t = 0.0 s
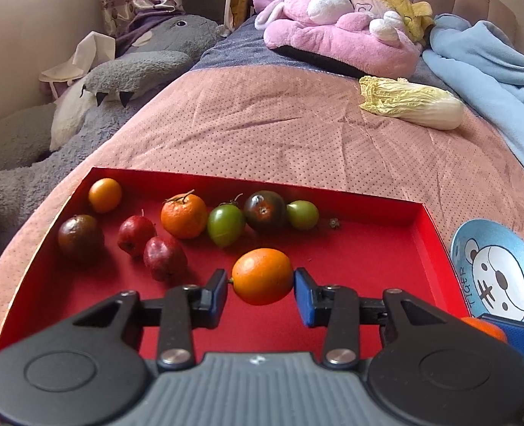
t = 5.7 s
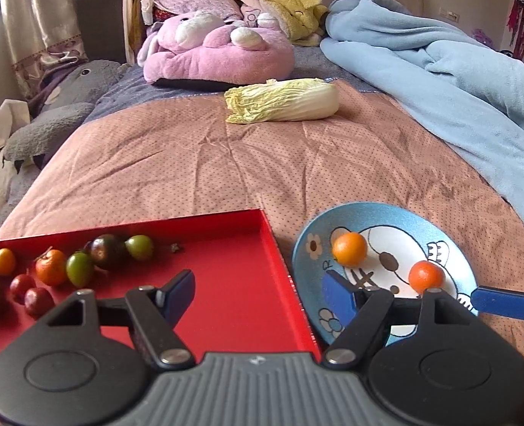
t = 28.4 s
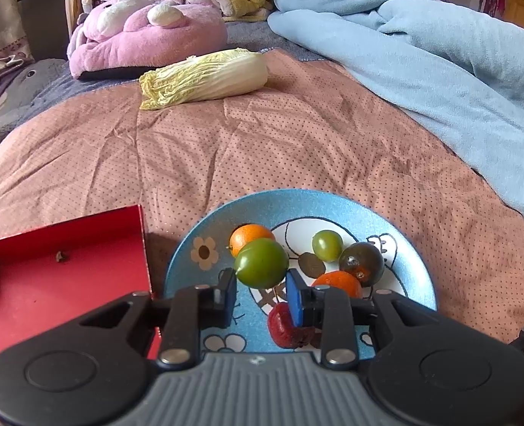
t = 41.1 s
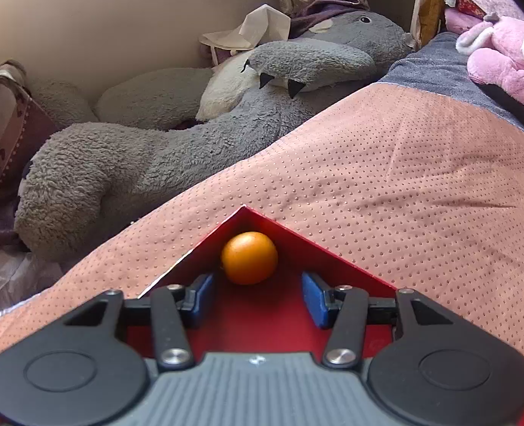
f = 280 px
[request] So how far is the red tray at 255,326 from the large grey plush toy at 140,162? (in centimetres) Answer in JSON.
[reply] {"estimate_cm": 52.9}
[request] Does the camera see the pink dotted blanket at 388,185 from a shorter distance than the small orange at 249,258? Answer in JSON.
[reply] {"estimate": false}
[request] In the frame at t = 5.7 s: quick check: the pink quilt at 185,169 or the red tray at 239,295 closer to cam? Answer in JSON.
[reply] {"estimate": "red tray"}
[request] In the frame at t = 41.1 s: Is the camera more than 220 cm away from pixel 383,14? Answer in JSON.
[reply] {"estimate": false}
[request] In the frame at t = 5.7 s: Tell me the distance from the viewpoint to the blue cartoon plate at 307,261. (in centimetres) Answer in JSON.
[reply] {"estimate_cm": 27.5}
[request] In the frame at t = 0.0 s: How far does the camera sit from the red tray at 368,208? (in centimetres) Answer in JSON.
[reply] {"estimate_cm": 26.6}
